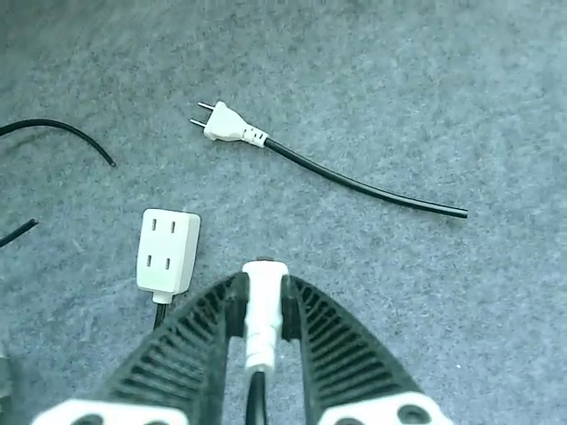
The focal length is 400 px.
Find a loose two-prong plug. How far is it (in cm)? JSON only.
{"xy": [226, 123], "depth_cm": 25.6}
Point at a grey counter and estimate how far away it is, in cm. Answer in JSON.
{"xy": [443, 107], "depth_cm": 25.2}
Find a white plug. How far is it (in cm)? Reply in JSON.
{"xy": [263, 297], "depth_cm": 12.3}
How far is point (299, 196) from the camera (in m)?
0.258
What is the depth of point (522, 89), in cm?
24.7
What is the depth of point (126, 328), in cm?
25.6
